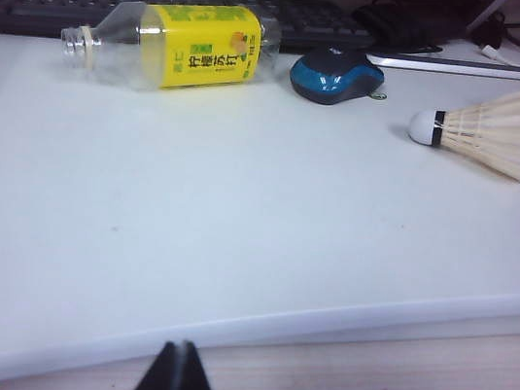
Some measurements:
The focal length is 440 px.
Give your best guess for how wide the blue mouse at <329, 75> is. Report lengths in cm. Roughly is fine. 5 cm
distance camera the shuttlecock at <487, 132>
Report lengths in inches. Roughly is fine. 12 in
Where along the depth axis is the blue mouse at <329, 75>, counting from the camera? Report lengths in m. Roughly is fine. 0.37 m
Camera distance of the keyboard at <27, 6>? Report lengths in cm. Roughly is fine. 42 cm
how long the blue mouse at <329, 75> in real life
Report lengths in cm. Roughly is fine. 7 cm
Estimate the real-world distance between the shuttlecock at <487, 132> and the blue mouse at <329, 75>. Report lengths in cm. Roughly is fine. 13 cm
